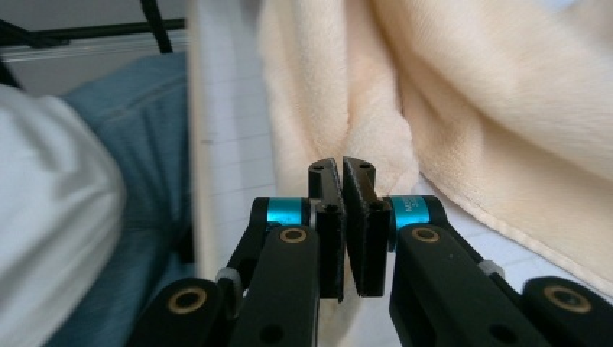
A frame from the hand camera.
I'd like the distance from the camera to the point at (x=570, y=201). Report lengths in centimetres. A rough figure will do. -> About 19 centimetres
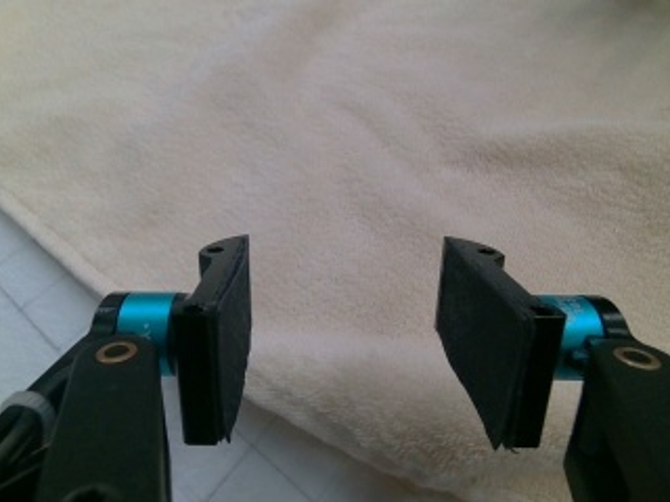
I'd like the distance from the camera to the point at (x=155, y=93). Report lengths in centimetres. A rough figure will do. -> About 23 centimetres
